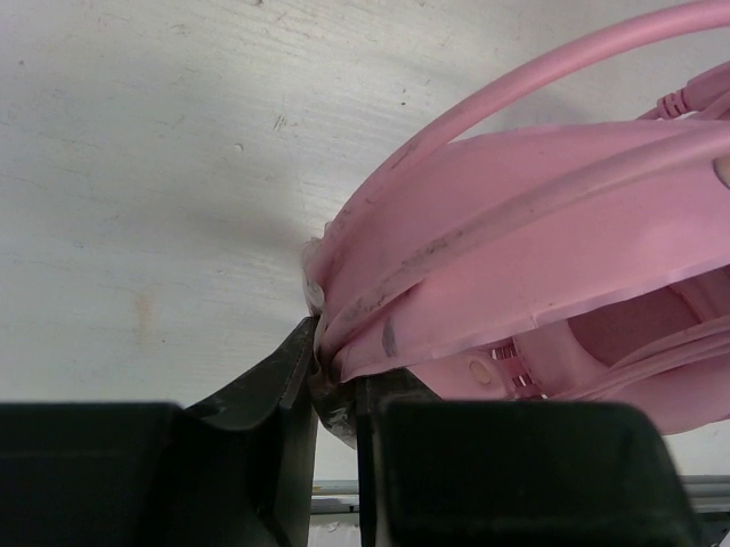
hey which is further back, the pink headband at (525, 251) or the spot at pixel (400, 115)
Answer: The spot at pixel (400, 115) is the farther one.
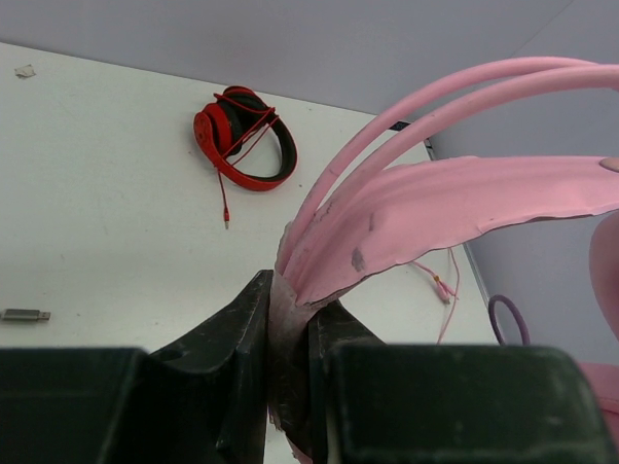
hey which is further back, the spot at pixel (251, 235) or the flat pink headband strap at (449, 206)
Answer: The spot at pixel (251, 235) is the farther one.
